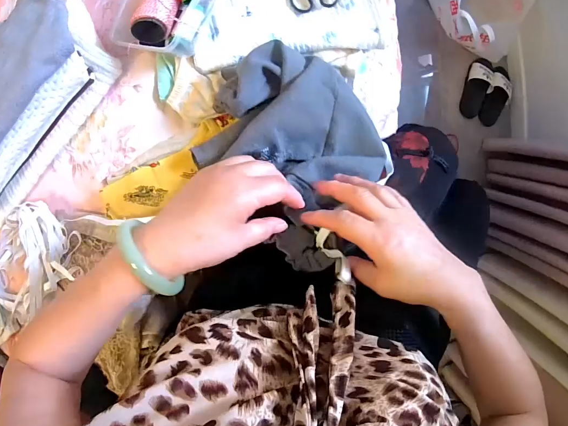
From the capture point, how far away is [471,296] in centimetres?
26.7

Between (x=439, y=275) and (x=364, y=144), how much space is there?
0.621 feet

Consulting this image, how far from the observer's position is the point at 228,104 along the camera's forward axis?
36.6 cm

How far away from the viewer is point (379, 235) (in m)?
0.283

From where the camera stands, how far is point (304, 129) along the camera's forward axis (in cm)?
37.9

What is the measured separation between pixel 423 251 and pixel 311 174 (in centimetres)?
15.0

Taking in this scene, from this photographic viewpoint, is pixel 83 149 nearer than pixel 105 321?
No

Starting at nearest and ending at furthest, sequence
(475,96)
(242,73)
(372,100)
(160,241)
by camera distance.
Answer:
(160,241) → (242,73) → (372,100) → (475,96)

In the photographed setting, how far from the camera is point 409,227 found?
29.2cm

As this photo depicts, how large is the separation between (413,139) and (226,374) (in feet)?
1.297

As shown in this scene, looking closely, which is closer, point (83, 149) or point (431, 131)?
point (83, 149)

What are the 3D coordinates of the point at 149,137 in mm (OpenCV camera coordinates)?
(-182, -105, 420)

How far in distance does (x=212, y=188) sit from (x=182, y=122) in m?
0.216

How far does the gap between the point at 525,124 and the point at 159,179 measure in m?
1.195

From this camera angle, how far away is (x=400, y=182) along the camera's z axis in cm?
43.3

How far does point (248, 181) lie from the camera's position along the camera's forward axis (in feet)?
0.871

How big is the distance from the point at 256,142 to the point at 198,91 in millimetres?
118

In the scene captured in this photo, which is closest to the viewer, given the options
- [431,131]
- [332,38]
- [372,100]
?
[332,38]

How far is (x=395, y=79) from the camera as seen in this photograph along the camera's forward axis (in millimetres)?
467

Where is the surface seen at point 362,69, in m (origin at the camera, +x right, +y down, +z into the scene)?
(0.111, -0.205, 0.436)

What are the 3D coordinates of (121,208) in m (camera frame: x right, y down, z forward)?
(-0.221, -0.009, 0.418)

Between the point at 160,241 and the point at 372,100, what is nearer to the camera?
the point at 160,241

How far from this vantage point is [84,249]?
16.29 inches
